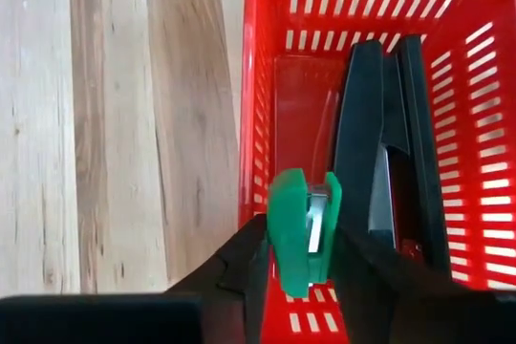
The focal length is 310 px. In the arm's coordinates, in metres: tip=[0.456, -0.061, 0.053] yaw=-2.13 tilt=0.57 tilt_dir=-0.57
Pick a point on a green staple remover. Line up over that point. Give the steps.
Green staple remover: pixel (301, 229)
Spot straight below the gripper: (300, 224)
Offset right in the image ≈ -0.002 m
Offset up in the image ≈ -0.002 m
Image right, in the arm's axes = (cos(yaw), sin(yaw)) = (cos(-2.13), sin(-2.13)) = (-0.531, -0.848)
Image up, in the arm's axes = (-sin(yaw), cos(yaw)) = (0.848, -0.531)
Move = offset right × image right + offset up × image up = -0.002 × (-0.531, -0.848) + (-0.002) × (0.848, -0.531) = (-0.001, 0.003) m
Goal = tip + move = (0.456, -0.061) + (-0.001, 0.003) = (0.455, -0.058) m
Distance to move = √((-0.001)² + 0.003²) = 0.003 m
Lined up already (within 0.02 m)? 0.003 < 0.02, so yes
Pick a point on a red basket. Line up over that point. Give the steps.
Red basket: pixel (495, 124)
Spot straight below the gripper: (300, 224)
Offset right in the image ≈ 0.081 m
Offset up in the image ≈ 0.040 m
Image right, in the arm's axes = (cos(yaw), sin(yaw)) = (cos(-2.13), sin(-2.13)) = (-0.531, -0.848)
Image up, in the arm's axes = (-sin(yaw), cos(yaw)) = (0.848, -0.531)
Move = offset right × image right + offset up × image up = 0.081 × (-0.531, -0.848) + 0.040 × (0.848, -0.531) = (-0.009, -0.090) m
Goal = tip + move = (0.456, -0.061) + (-0.009, -0.090) = (0.447, -0.151) m
Distance to move = √((-0.009)² + (-0.090)²) = 0.090 m
Lined up already (within 0.02 m)? 0.090 ≥ 0.02, so no
